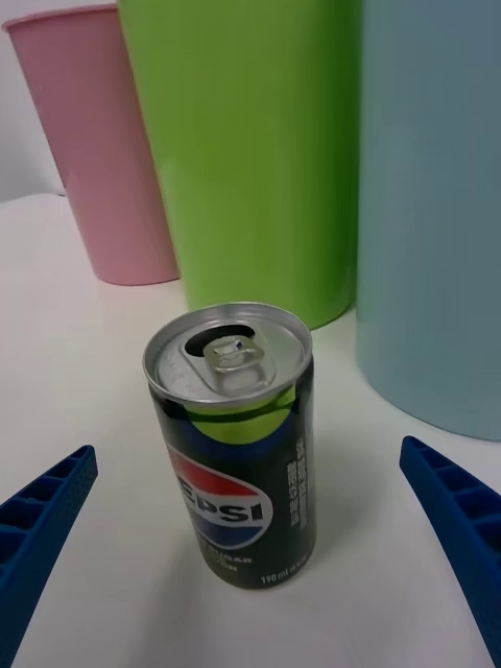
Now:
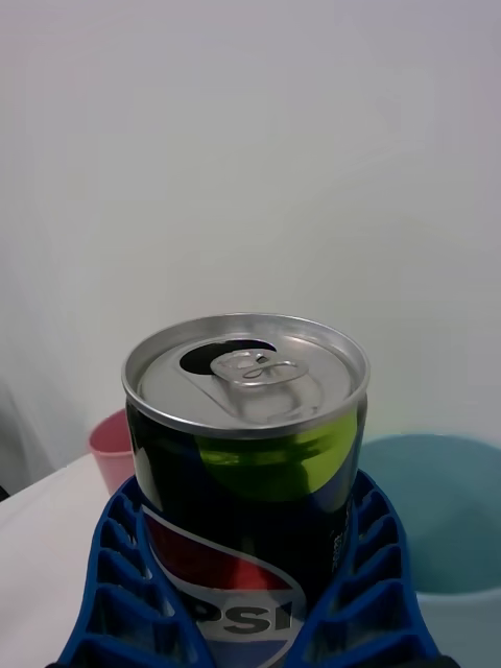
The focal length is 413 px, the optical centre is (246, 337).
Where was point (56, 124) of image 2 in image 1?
out of view
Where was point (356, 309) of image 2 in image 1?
out of view
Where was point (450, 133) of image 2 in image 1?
out of view
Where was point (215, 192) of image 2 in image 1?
out of view
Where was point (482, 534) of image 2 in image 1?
out of view
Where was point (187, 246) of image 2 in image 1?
out of view
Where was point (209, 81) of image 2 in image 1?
out of view
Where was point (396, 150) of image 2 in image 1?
out of view
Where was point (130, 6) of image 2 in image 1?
out of view
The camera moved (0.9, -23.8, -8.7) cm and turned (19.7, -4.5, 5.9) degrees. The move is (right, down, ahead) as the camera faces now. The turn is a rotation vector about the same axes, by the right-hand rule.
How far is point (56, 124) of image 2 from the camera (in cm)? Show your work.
Match in image 1: out of view, so can't triangulate
Depth by eye ≈ 60.6 cm
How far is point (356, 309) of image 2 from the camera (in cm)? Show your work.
Match in image 1: out of view, so can't triangulate
Depth by eye ≈ 37.0 cm
